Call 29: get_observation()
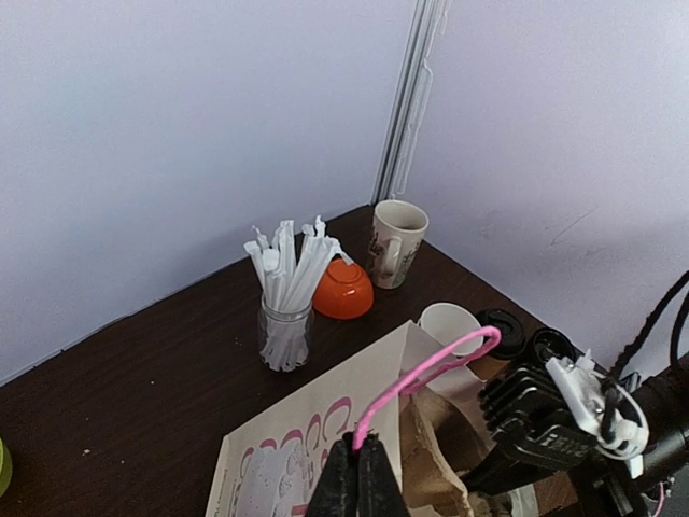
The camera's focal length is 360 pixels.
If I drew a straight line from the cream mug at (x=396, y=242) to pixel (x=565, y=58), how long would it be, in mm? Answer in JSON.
{"result_mm": 447}
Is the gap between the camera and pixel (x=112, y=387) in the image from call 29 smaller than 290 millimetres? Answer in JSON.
{"result": false}
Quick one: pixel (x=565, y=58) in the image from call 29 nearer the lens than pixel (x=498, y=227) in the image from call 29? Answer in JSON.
{"result": true}
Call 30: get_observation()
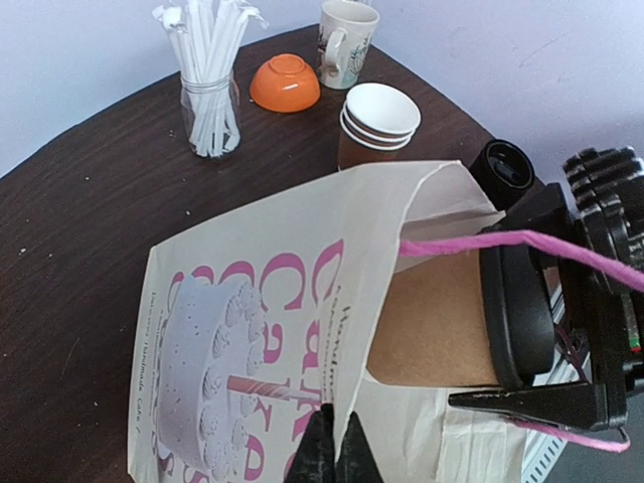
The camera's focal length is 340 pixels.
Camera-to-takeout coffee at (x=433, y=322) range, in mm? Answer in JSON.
{"result_mm": 151}
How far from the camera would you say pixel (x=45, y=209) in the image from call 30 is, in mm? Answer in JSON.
{"result_mm": 357}
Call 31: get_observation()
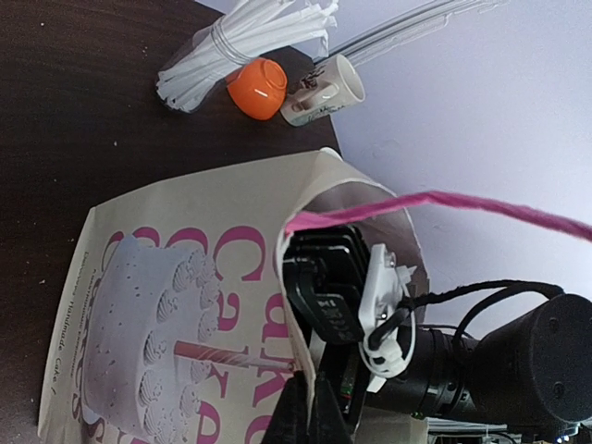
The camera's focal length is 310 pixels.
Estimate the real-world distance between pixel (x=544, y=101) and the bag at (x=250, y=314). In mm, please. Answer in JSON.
{"result_mm": 707}
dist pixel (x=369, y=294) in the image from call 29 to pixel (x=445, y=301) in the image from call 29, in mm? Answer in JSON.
{"result_mm": 155}
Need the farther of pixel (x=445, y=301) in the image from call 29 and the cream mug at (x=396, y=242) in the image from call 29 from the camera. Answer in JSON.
{"result": "pixel (x=445, y=301) in the image from call 29"}
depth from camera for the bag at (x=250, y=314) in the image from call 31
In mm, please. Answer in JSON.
{"result_mm": 123}
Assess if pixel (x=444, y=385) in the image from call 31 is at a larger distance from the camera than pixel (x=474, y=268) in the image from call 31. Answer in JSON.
{"result": false}
